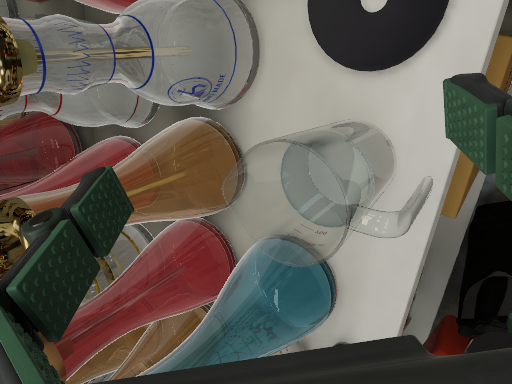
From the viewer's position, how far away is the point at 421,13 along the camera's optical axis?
40.1 cm

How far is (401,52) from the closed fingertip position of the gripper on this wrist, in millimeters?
316

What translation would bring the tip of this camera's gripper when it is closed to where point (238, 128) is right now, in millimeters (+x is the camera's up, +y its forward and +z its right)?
(73, 404, -32)

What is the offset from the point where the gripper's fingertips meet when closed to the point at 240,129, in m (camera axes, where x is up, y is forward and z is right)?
(0.072, 0.402, -0.029)

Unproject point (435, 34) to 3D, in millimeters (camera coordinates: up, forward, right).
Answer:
(157, 401, 179)

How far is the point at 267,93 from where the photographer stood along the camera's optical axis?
52.9cm

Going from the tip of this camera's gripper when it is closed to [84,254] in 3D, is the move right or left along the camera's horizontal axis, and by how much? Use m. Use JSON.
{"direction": "left", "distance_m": 0.069}

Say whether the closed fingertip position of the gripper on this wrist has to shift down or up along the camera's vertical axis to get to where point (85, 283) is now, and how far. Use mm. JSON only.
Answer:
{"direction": "down", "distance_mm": 50}

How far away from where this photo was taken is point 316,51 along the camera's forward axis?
18.70 inches

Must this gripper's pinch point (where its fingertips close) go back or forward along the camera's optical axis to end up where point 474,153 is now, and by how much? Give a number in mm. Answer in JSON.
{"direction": "back", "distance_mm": 33}

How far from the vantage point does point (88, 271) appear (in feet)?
0.476

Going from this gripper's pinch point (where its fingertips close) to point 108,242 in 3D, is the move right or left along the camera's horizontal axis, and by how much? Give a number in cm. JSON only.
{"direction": "left", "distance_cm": 6.6}

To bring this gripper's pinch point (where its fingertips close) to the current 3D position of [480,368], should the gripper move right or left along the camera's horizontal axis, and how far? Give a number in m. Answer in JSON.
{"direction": "right", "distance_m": 0.016}

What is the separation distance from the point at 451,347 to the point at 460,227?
0.407 metres

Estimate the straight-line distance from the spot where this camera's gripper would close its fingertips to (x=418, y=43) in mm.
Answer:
314

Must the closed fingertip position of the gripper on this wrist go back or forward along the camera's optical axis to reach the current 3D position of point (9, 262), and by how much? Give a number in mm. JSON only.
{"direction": "forward", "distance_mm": 192}

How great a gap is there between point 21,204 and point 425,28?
0.429 m

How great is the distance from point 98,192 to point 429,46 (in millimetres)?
373

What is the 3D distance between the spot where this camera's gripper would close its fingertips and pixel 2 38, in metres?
0.258

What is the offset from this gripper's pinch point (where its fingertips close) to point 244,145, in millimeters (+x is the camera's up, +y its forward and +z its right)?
(49, 407, -23)
